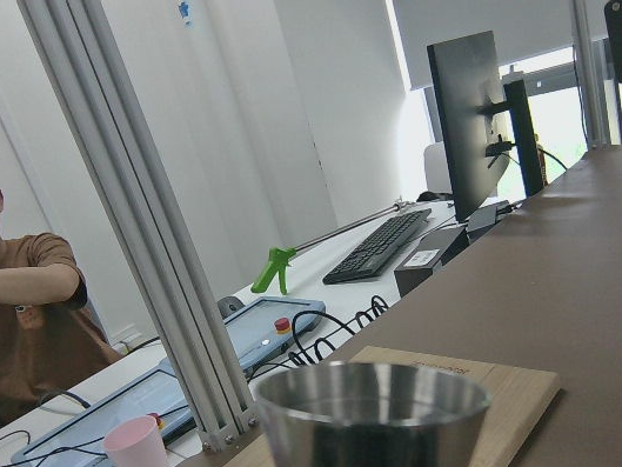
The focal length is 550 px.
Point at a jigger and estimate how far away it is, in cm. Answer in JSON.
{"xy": [370, 441], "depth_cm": 8.8}
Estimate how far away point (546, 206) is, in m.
1.061
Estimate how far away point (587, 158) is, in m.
1.309
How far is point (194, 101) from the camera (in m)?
2.641
